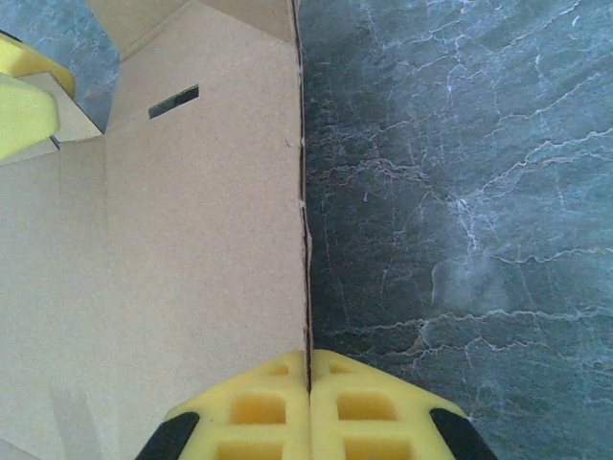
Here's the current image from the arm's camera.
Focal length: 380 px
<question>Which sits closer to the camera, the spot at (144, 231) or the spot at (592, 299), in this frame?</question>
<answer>That would be the spot at (592, 299).</answer>
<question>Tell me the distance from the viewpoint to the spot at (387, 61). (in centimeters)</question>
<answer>14.7 centimetres, roughly.</answer>
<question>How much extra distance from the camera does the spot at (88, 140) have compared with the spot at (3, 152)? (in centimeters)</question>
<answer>It's 7.9 centimetres farther away.</answer>
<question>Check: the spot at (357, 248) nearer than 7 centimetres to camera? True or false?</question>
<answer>false</answer>
